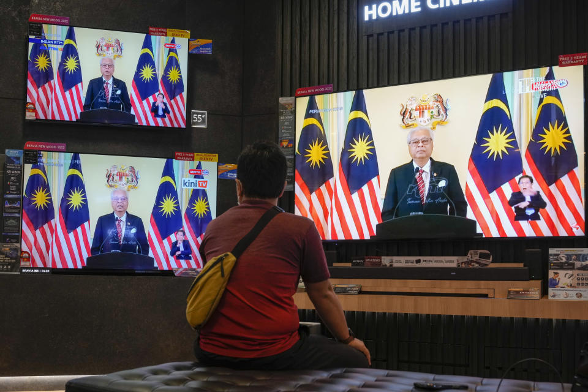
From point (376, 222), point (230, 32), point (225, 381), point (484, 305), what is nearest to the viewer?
point (225, 381)

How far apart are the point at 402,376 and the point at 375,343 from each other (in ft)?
8.05

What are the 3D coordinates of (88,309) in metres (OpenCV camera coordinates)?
(-1.65, 0.91, 4.75)

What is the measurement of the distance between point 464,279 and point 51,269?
3.17 m

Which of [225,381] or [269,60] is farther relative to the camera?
[269,60]

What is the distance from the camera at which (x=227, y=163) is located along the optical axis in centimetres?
529

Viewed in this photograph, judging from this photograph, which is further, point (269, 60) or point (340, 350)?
point (269, 60)

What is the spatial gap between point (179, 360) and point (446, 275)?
230cm

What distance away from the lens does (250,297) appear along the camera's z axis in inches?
81.8

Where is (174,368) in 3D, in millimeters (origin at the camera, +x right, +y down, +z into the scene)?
(-455, 656, 2246)

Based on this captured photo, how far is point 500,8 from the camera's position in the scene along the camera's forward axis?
14.3 feet

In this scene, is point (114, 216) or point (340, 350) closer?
point (340, 350)

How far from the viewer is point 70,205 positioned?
15.8 ft

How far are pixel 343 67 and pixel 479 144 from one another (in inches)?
53.6

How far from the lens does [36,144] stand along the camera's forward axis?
482cm

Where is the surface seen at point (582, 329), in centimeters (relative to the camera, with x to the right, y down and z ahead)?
(189, 88, 388)

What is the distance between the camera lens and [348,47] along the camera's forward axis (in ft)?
16.4

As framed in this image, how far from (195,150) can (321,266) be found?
128 inches

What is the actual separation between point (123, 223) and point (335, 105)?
2.00 metres

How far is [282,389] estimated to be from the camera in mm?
1802

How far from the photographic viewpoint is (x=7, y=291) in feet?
15.1

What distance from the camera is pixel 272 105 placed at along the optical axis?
527 centimetres

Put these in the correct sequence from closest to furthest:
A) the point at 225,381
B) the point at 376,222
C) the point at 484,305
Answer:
1. the point at 225,381
2. the point at 484,305
3. the point at 376,222
